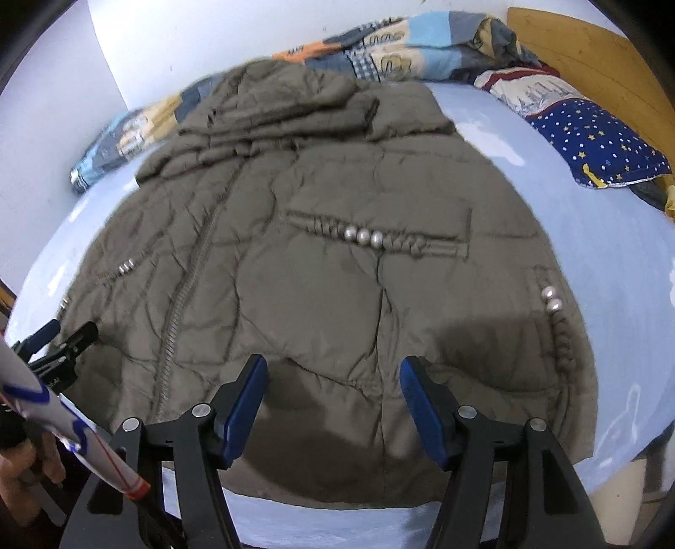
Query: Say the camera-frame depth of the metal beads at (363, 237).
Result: ~168 mm
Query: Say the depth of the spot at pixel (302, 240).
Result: ~175 mm
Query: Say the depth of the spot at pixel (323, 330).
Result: ~141 mm
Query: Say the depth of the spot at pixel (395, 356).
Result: ~131 mm
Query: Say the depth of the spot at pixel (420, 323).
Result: ~135 mm
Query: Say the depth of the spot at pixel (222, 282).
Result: ~169 mm
